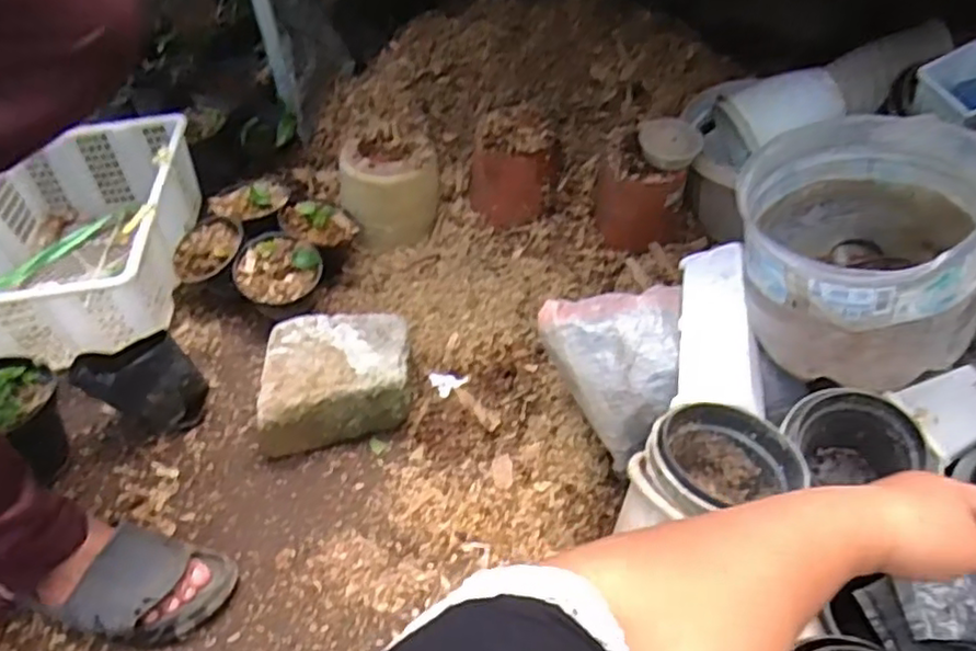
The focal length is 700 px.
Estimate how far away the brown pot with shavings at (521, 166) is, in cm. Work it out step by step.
Opposite edges: (516, 104), (516, 226)
Actual size ≈ 20.6 cm
Size in the image = 226 − 104 = 122 px
Depth = focal length × actual size ÷ size in the image = 700 × 20.6 ÷ 122 = 118.2 cm
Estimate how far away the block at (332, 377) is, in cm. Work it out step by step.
Opposite edges: (257, 392), (410, 392)
Actual size ≈ 21.8 cm
Size in the image = 410 − 257 = 153 px
Depth = focal length × actual size ÷ size in the image = 700 × 21.8 ÷ 153 = 99.7 cm
